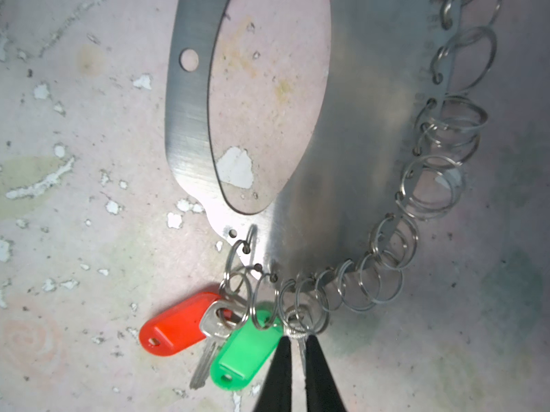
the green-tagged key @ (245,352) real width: 1.9 cm
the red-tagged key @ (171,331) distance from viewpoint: 11.7 cm
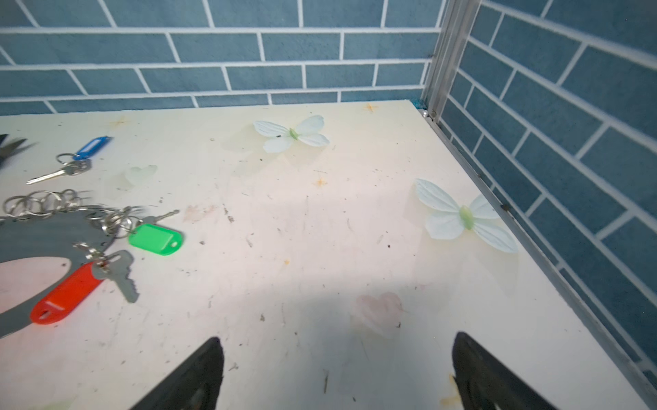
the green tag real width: 2.3 cm
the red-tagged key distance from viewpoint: 18.0 cm
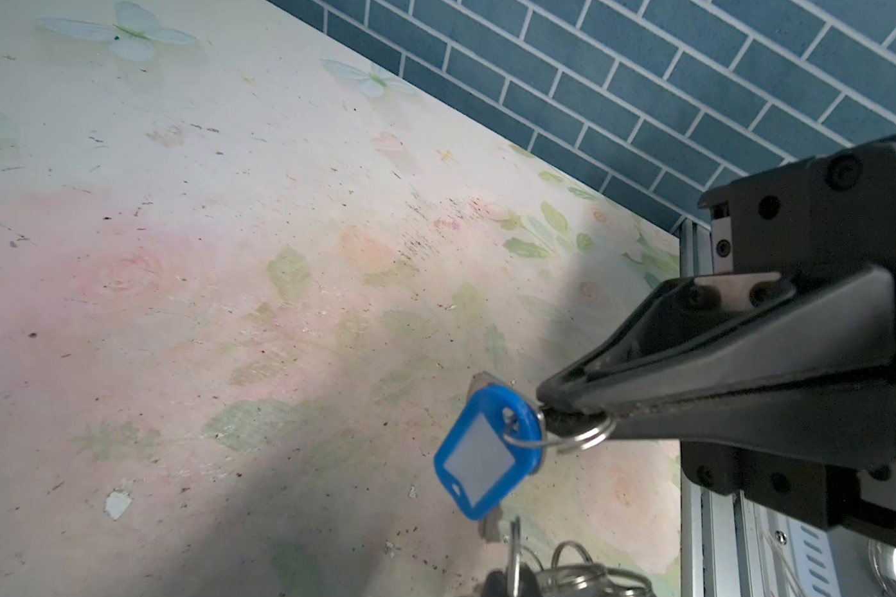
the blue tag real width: 2.1 cm
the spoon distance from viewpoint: 34.8 cm
